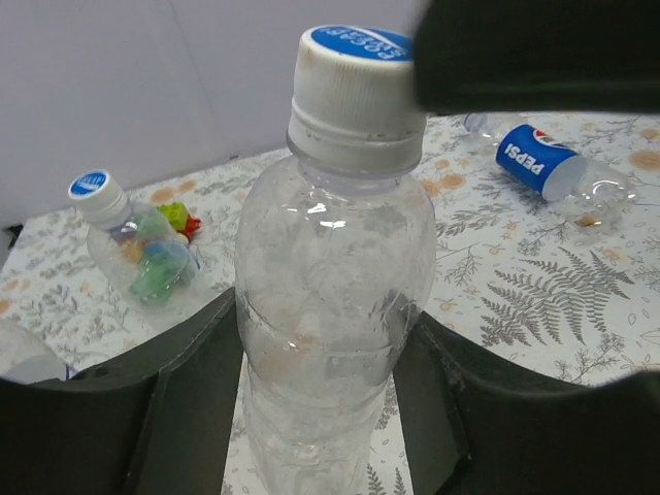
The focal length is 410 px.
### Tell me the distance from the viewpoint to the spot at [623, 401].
3.7 centimetres.

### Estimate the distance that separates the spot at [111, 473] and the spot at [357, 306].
5.6 centimetres.

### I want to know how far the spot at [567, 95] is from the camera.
4.7 centimetres.

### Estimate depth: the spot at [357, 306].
9.4 centimetres.

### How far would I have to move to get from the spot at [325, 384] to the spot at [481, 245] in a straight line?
36.8 centimetres.

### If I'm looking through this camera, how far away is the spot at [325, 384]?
11.0 centimetres.

